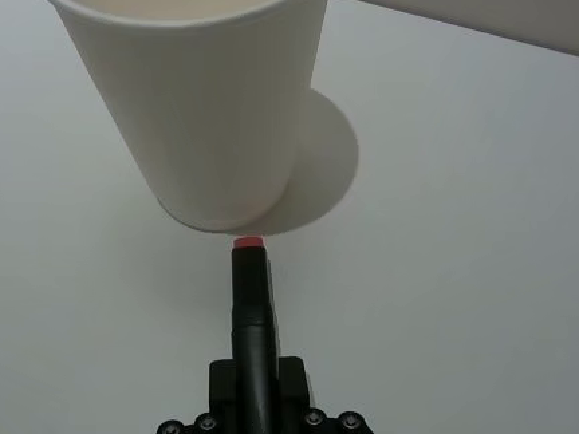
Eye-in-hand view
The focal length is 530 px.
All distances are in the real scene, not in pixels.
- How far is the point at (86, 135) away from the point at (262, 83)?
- 13.2 cm
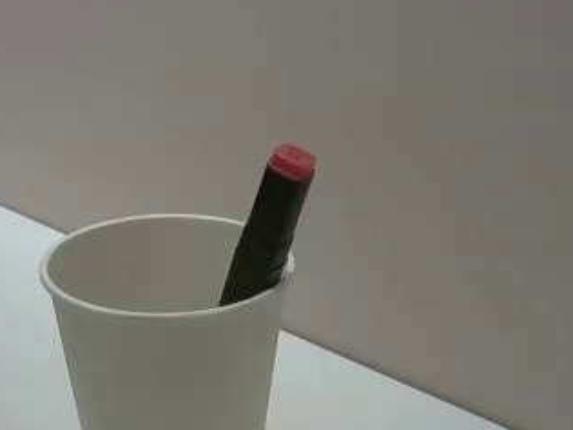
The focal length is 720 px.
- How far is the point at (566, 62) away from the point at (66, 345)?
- 21.0 cm
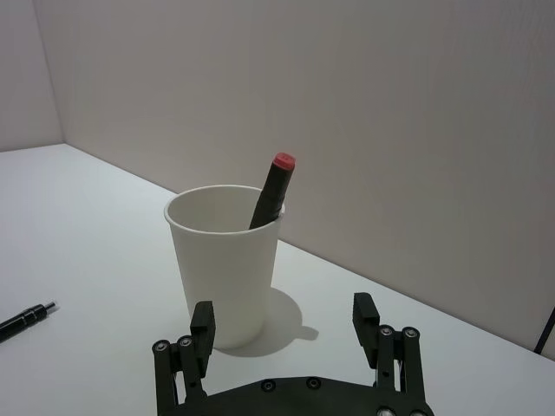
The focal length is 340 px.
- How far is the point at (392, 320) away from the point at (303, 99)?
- 22.5 cm
